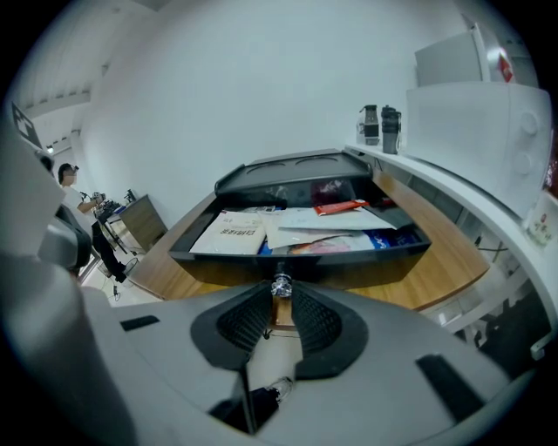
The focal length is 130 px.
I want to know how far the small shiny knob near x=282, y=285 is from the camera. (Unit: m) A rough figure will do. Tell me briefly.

Its depth is about 0.10 m.

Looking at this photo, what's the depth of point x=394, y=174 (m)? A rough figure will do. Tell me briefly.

Maybe 0.69 m.

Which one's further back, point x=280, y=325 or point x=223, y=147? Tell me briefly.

Point x=223, y=147, it's more distant.

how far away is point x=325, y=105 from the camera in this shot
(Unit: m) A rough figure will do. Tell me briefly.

Looks like 0.67 m.

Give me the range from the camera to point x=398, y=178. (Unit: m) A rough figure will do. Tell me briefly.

Somewhere near 0.70 m.

